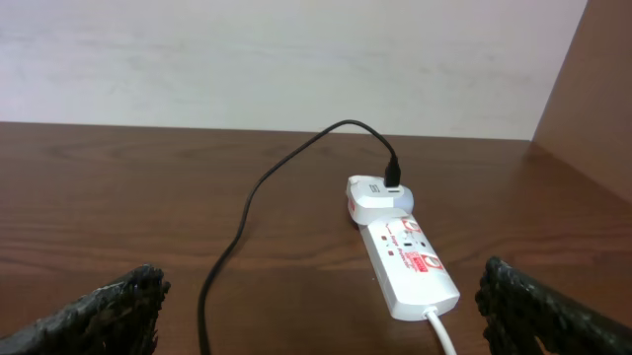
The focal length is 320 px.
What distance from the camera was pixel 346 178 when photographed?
19.12 inches

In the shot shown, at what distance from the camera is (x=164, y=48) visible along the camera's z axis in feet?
1.742

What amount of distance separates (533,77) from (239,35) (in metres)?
0.567

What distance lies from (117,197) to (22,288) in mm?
143

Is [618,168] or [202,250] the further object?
[618,168]

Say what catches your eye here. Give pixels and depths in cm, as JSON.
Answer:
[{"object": "oblong white socket", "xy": [410, 261], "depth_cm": 30.3}]

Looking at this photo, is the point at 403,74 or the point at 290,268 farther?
the point at 403,74

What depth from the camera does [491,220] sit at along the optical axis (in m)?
0.422

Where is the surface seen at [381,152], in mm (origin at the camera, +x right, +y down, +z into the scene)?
(123, -43, 576)

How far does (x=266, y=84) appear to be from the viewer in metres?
0.579

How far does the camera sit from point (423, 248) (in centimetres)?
31.9

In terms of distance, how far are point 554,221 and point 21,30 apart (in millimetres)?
833

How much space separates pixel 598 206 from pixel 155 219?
0.617 m

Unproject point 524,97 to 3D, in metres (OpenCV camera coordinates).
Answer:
(0.430, -0.161, 0.645)

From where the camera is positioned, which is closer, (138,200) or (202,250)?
(202,250)

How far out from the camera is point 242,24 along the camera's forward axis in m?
0.526

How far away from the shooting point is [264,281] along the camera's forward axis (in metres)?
0.305

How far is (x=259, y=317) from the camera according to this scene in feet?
0.891
